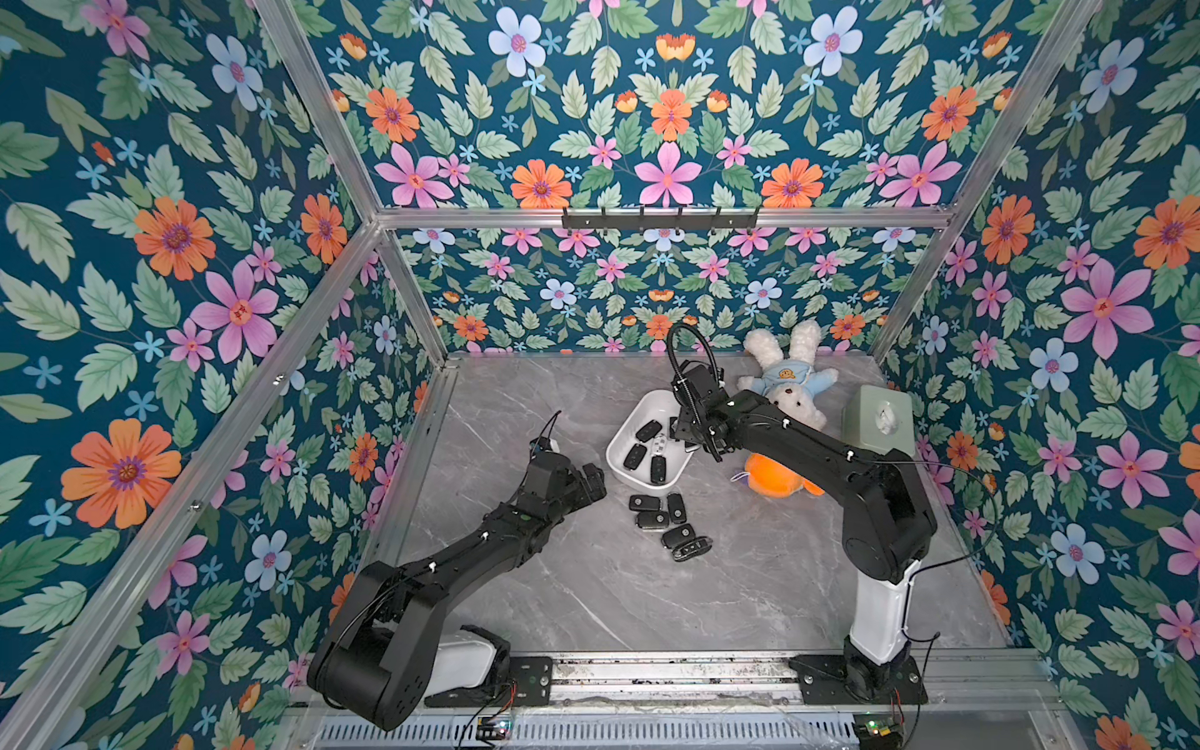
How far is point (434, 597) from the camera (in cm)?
44.4
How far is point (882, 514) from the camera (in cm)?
49.8
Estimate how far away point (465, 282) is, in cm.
109.4
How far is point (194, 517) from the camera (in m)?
0.545
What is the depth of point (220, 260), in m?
0.628
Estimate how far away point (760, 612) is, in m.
0.826
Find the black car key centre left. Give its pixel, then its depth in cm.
(640, 502), 94.0 cm
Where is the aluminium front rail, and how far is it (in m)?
(588, 680), 0.766 m
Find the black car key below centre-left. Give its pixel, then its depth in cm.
(646, 518), 92.4 cm
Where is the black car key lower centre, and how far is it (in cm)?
(684, 534), 90.4 cm
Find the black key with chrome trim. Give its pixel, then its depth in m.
(696, 546), 0.883 m
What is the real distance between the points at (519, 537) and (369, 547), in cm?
53.8
